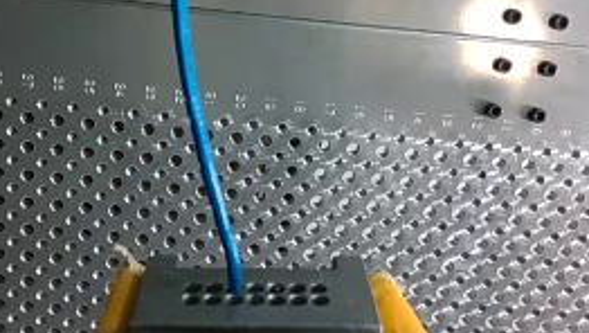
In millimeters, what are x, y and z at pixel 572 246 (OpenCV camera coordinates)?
(196, 57, 495)

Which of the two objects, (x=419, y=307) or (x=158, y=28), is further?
(x=419, y=307)

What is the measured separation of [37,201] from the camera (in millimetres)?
457

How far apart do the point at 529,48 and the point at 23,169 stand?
34.4cm

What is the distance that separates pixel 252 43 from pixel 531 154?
20.3cm

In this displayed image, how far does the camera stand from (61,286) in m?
0.476

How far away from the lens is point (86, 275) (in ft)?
1.557

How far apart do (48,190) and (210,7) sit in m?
0.166

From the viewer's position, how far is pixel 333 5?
1.430 ft

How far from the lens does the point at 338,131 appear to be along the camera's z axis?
461 mm

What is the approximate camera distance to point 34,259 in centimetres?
46.8

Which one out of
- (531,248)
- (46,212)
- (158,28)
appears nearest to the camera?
(158,28)

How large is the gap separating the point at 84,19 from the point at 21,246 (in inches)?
6.52

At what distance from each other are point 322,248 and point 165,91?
0.156 meters

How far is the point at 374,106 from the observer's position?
45.6 cm

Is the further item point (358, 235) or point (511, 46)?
point (358, 235)

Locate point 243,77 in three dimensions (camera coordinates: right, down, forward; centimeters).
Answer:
(-3.3, -5.8, 44.4)

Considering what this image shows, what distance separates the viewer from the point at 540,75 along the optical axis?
1.504 feet

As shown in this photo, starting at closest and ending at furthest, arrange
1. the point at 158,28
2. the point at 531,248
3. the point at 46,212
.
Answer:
the point at 158,28 < the point at 46,212 < the point at 531,248

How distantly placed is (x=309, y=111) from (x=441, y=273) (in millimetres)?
154

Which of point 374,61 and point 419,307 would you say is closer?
point 374,61

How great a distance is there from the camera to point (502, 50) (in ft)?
1.485

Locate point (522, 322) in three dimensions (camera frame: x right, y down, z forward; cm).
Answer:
(16.8, 11.6, 51.1)
